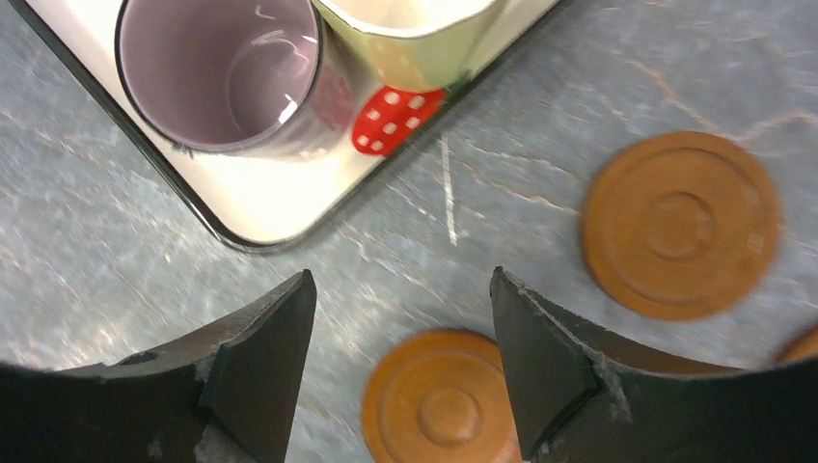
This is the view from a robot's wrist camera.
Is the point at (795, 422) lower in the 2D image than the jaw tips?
Yes.

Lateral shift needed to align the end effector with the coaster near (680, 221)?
From here, 16.1 cm to the right.

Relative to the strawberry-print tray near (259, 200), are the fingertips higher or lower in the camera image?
In the camera image, the fingertips appear lower than the strawberry-print tray near (259, 200).

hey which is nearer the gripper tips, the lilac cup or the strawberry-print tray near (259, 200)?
the strawberry-print tray

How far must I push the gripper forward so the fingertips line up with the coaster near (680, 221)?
7.6 cm forward.

